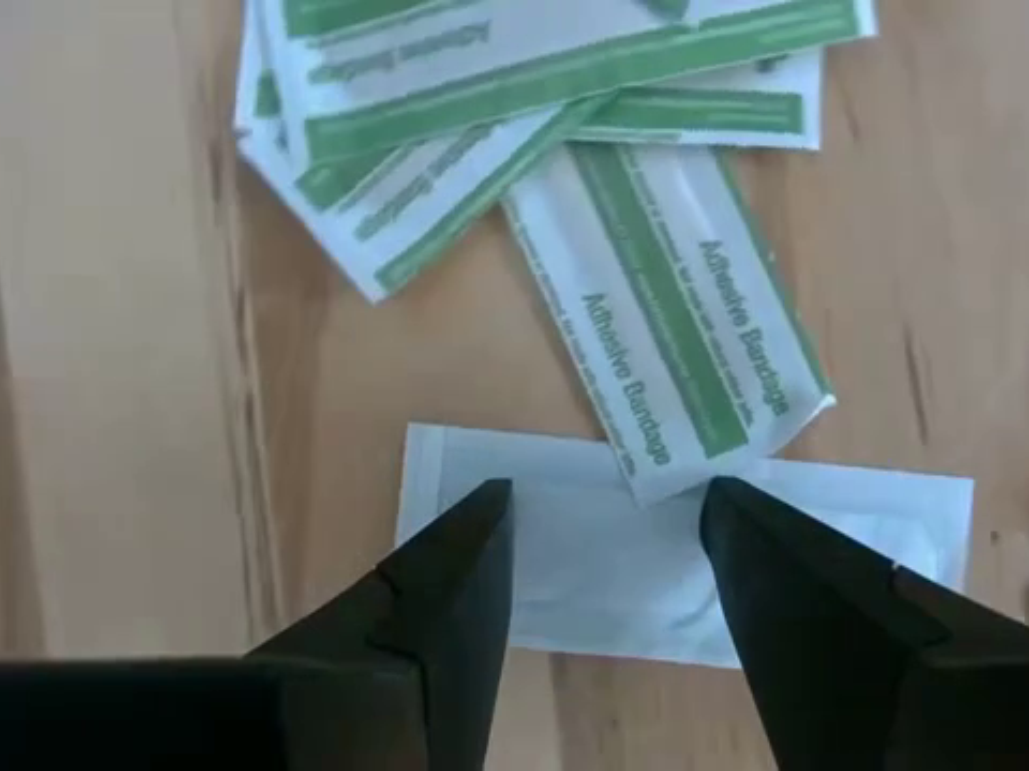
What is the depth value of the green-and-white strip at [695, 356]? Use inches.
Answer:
4.2 inches
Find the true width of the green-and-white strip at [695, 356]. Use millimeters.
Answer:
33 millimeters
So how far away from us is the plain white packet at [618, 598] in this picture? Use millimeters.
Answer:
111 millimeters
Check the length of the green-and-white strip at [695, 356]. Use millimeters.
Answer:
53 millimeters
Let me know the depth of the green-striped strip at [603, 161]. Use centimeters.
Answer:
10.3 centimeters
